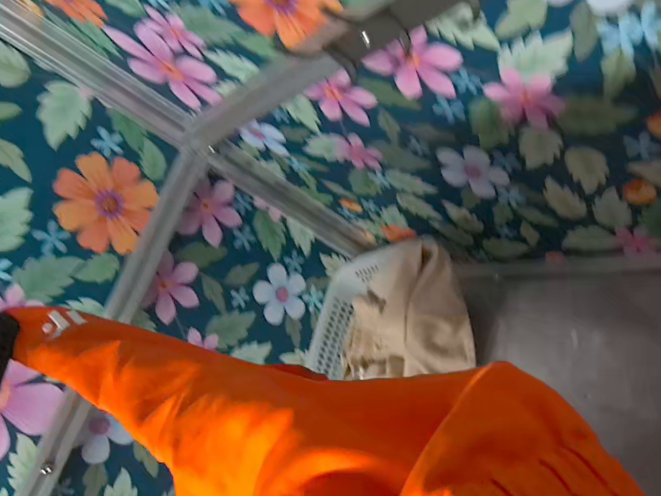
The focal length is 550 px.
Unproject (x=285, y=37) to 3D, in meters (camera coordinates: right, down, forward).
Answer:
(-0.035, -0.185, 0.571)

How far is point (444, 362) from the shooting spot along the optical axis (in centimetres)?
66.7

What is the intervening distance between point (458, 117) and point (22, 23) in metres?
0.52

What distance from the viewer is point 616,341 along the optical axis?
1.865 ft

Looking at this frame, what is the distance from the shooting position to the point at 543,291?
69.0cm

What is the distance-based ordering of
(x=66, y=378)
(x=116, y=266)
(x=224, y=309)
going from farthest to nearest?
(x=224, y=309)
(x=116, y=266)
(x=66, y=378)

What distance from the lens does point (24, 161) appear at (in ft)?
2.50

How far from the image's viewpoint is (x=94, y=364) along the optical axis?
1.224ft

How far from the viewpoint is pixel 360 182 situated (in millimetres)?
783

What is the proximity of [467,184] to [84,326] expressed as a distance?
0.43 meters

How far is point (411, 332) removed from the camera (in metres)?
0.69

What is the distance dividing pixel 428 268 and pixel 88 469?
507mm

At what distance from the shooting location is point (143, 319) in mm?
813

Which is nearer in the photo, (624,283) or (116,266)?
(624,283)

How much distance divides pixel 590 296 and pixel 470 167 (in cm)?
21.2

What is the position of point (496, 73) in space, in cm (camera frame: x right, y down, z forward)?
(15.1, -14.5, 48.6)

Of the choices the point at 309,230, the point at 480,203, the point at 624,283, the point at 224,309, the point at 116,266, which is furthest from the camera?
the point at 309,230

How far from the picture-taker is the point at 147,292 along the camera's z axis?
82.0 centimetres

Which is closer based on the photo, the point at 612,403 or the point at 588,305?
the point at 612,403

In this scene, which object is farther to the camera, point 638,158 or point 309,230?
point 309,230

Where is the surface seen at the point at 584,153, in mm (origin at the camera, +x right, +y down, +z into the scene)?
(255, -89, 519)

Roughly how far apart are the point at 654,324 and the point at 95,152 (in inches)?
28.36

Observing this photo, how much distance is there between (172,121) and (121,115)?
0.204ft
